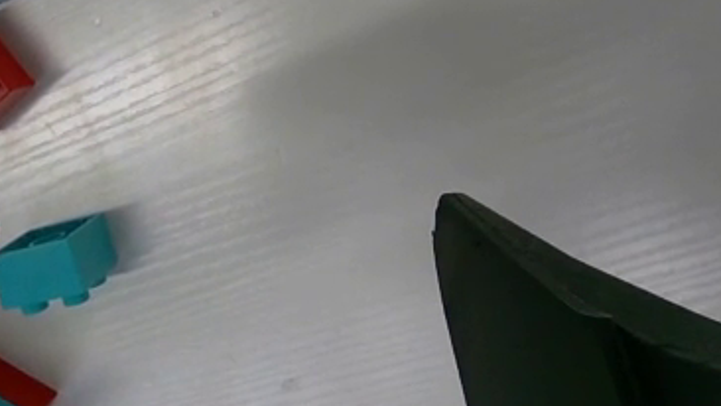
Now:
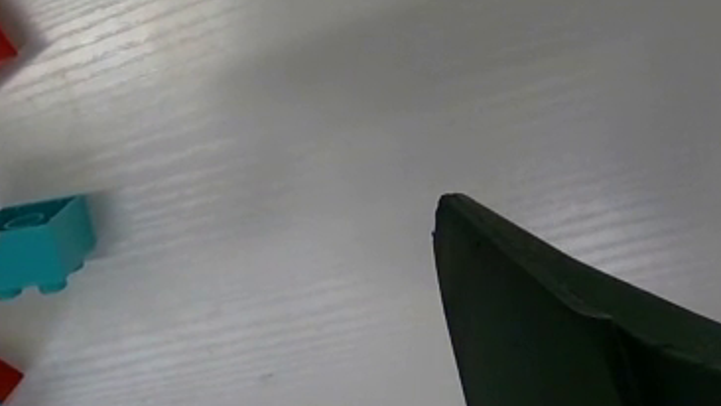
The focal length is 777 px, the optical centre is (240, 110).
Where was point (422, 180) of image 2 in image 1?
[424, 178]
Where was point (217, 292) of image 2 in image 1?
[235, 300]
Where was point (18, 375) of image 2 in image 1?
[51, 392]
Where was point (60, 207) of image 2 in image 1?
[80, 224]
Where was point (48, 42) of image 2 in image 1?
[62, 71]
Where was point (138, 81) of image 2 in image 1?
[148, 101]
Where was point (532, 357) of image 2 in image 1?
on the gripper
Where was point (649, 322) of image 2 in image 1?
on the gripper
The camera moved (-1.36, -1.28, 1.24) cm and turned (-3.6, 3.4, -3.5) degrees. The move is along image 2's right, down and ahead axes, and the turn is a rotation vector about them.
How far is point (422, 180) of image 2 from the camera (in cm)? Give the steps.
Match in image 1: (424, 178)
Lens distortion: small
Without the rotation = (424, 178) rotated by (3.6, -3.4, 3.5) degrees = (372, 138)
Parallax in x = 372 - 422 = -50 px
Pixels from centre = 372 - 240 = 132 px
Depth = (focal length × move right - pixels from centre × move ahead) / parallax = (777 × (-1.36) - 132 × 1.24) / (-50) = (-1056.72 - 163.68) / (-50) = -1220.4 / (-50) = 24.4 cm
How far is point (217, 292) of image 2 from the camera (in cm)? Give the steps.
Match in image 1: (235, 300)
Lens distortion: small
Without the rotation = (235, 300) rotated by (3.6, -3.4, 3.5) degrees = (179, 247)
Parallax in y = 247 - 292 = -45 px
Pixels from centre = 247 - 110 = 137 px
Depth = (focal length × move down - pixels from centre × move ahead) / parallax = (777 × (-1.28) - 137 × 1.24) / (-45) = (-994.56 - 169.88) / (-45) = -1164.44 / (-45) = 25.9 cm
